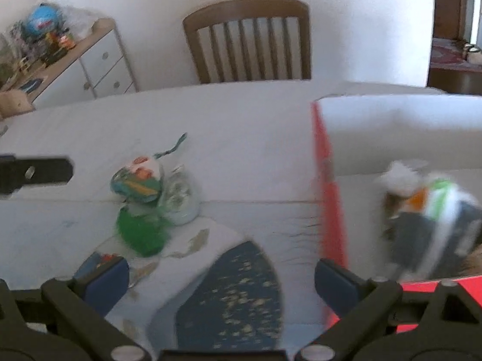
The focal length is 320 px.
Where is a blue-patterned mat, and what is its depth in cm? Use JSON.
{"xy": [231, 294], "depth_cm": 30.4}
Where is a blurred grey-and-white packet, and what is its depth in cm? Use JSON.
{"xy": [442, 221], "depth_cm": 19.5}
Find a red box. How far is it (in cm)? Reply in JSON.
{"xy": [330, 194], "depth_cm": 24.4}
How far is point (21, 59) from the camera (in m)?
0.968
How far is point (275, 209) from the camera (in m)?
0.369
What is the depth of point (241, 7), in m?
1.011
